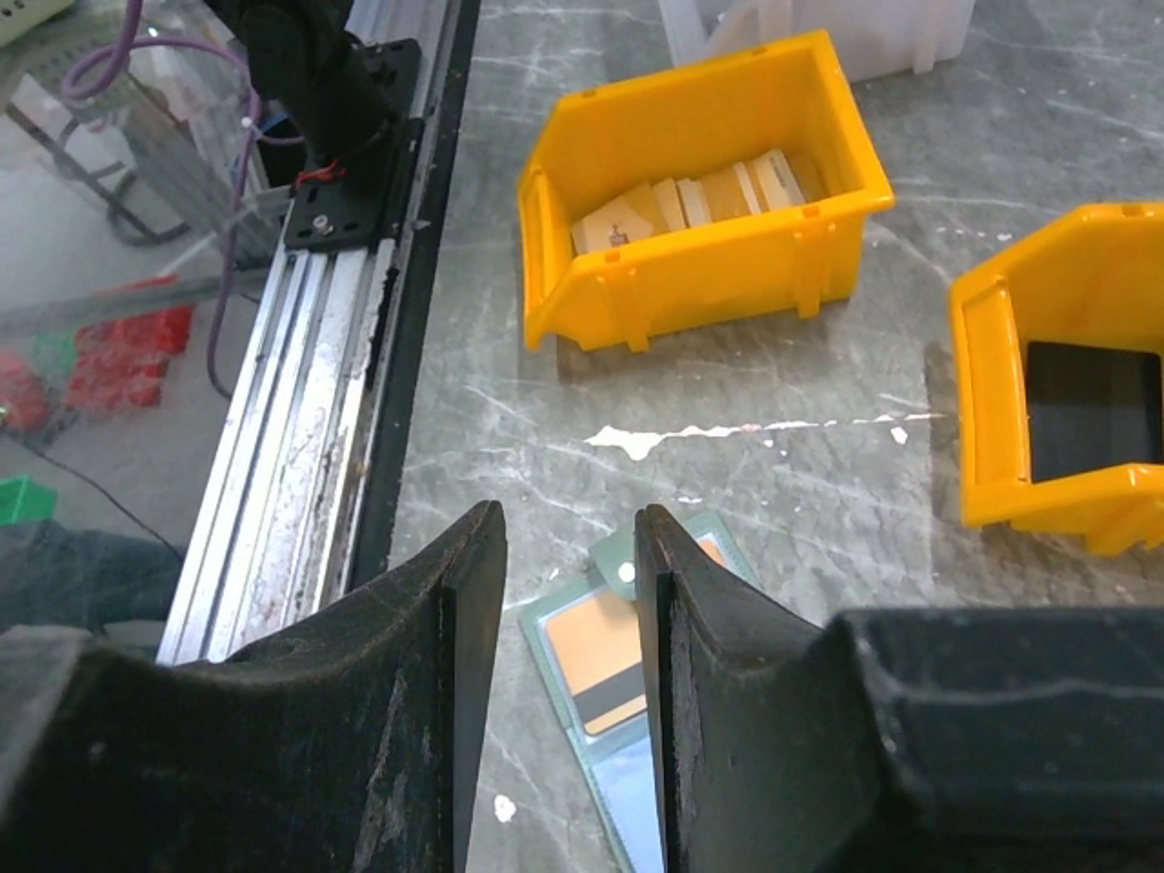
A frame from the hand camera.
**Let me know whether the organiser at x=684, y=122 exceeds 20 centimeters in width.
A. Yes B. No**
B

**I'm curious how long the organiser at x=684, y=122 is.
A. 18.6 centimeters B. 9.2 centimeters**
A

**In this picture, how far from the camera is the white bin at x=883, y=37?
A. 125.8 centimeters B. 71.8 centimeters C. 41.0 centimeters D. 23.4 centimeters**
C

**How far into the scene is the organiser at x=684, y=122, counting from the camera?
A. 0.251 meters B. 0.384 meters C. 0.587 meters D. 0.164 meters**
B

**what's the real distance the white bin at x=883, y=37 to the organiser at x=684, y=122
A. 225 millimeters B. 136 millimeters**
B

